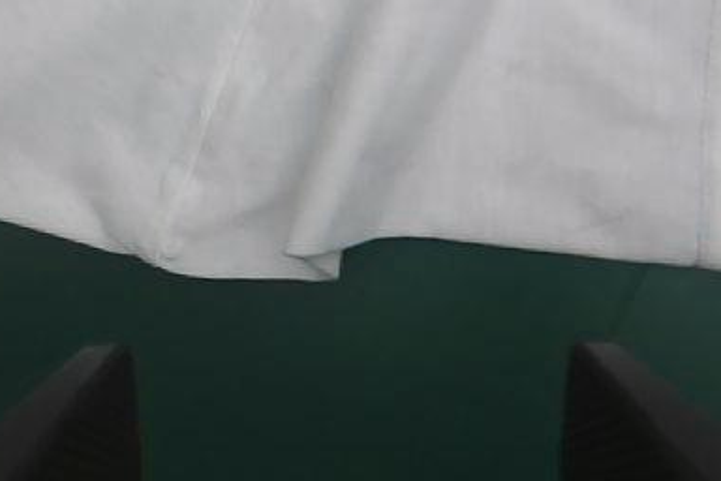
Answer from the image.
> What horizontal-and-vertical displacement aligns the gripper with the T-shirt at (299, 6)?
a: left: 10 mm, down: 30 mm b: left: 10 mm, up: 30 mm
b
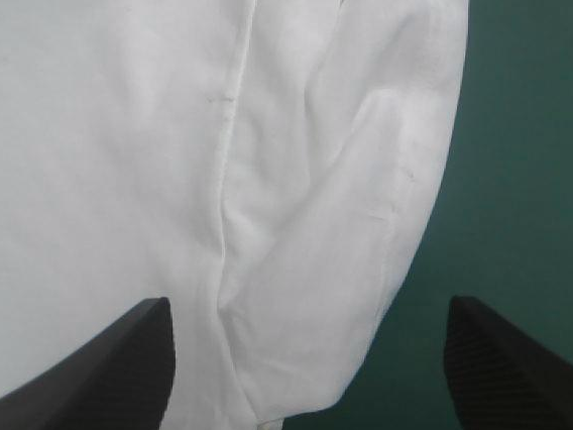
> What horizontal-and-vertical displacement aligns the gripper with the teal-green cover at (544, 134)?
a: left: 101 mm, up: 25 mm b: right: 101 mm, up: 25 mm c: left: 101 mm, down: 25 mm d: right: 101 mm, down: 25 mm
b
